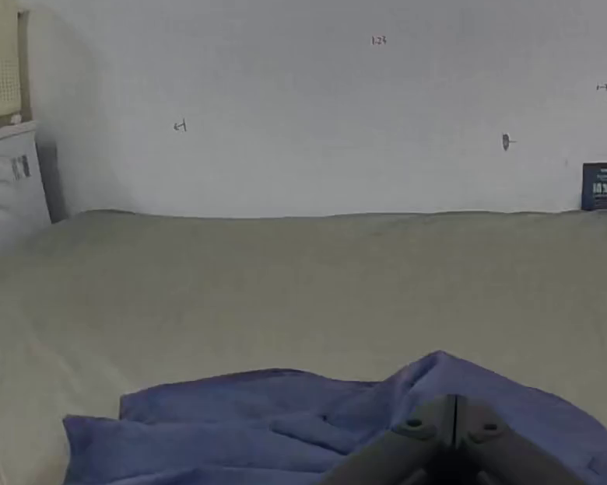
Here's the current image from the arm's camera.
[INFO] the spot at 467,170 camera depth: 1118 millimeters
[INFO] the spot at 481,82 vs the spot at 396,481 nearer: the spot at 396,481
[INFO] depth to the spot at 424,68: 1065 millimeters
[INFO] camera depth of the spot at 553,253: 764 millimeters
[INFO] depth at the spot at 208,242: 1098 millimeters
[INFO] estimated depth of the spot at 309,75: 1174 millimeters
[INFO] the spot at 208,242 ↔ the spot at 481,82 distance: 801 millimeters
